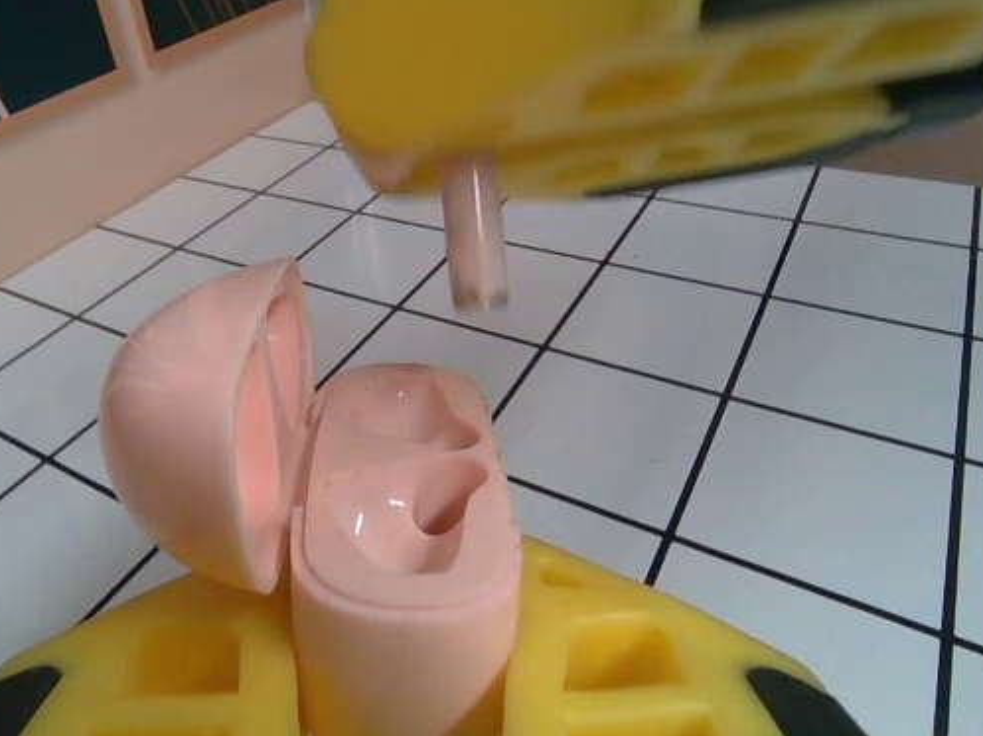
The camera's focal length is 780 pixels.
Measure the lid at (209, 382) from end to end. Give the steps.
Real size ~ 2.9 cm
Opposite edges: (184, 564), (224, 276)
Size in the image = sqrt((224 - 184)**2 + (564 - 276)**2) = 291 px
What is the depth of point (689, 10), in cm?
5.7
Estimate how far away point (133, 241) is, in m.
0.62
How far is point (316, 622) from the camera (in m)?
0.06
